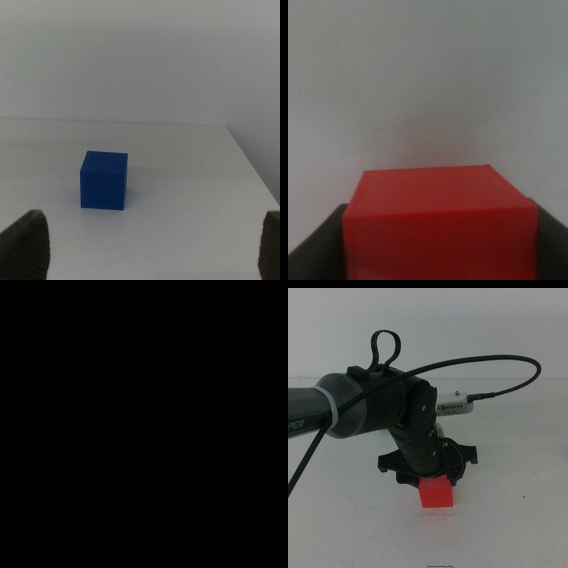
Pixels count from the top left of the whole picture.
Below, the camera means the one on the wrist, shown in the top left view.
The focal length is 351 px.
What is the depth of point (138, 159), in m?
0.535
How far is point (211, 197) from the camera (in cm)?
46.1
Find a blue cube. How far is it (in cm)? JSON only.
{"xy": [103, 180], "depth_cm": 39.7}
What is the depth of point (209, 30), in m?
0.603
